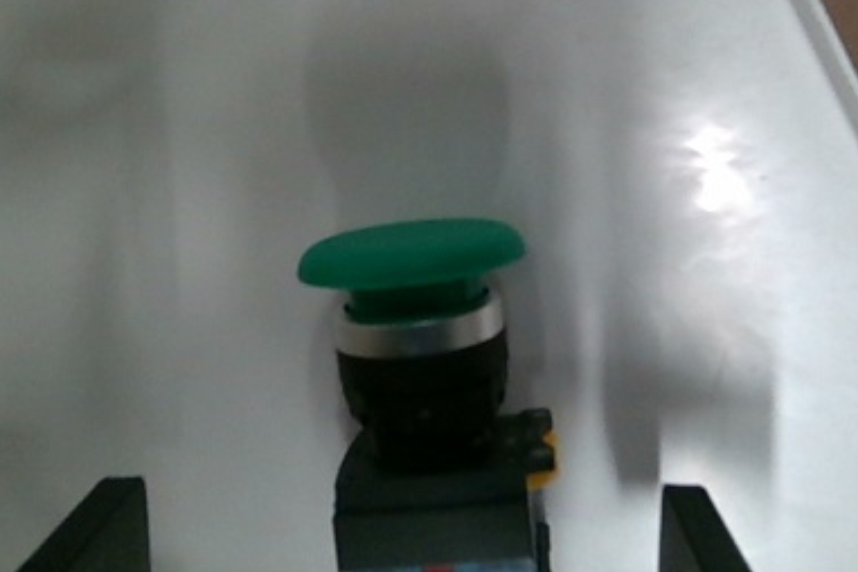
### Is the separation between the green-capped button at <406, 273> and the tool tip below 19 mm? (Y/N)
N

